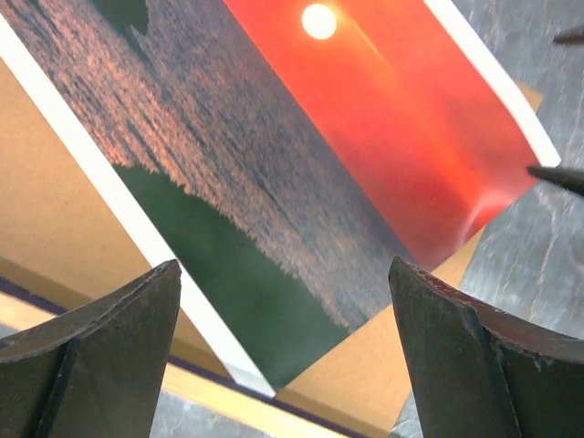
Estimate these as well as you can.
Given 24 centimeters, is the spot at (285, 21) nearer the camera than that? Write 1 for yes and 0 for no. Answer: 0
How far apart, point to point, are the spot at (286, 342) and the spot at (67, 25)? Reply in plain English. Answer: Going straight from the spot at (286, 342) to the spot at (67, 25) covers 27.2 centimeters.
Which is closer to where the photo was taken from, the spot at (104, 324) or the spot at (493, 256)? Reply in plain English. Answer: In the depth comparison of the spot at (104, 324) and the spot at (493, 256), the closer one is the spot at (104, 324).
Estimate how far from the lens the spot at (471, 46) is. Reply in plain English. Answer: Judging by eye, the spot at (471, 46) is 31.0 centimeters from the camera.
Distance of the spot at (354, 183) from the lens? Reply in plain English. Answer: The distance between the camera and the spot at (354, 183) comes out to 28.9 centimeters.
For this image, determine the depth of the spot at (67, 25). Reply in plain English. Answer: The distance between the lens and the spot at (67, 25) is 27.8 centimeters.
